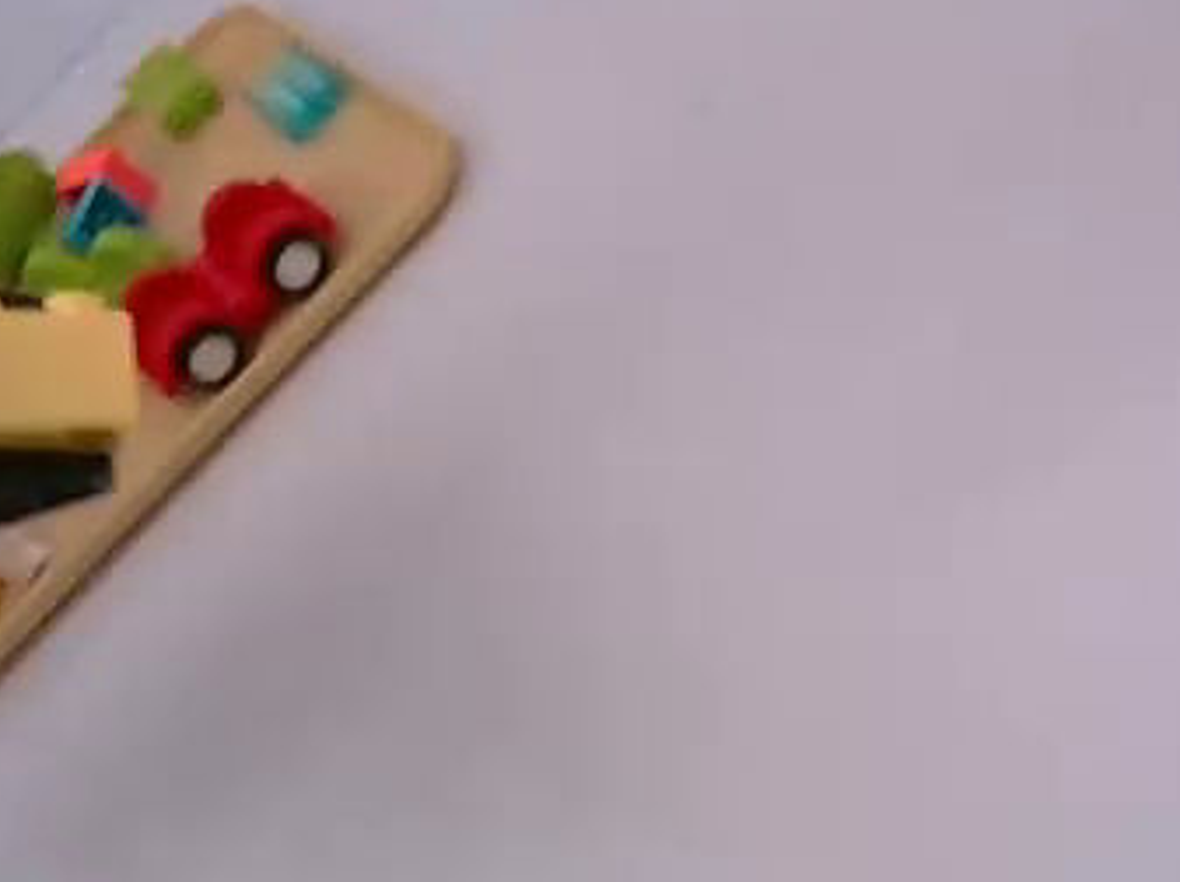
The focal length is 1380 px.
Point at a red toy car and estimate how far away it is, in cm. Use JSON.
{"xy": [201, 313], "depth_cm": 51.7}
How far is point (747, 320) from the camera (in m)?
0.414
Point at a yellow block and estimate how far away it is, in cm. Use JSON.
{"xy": [5, 376], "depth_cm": 21.3}
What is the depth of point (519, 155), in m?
0.521
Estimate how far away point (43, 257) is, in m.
0.593
